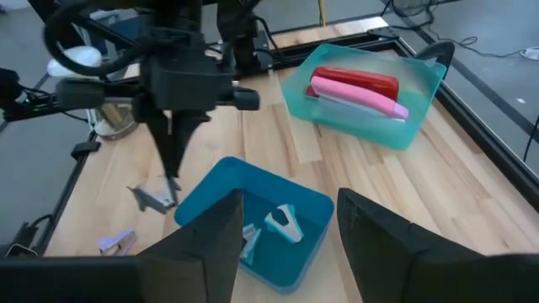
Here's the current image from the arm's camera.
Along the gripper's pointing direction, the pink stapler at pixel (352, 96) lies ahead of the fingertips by 37.6 cm.
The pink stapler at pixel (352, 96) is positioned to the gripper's right.
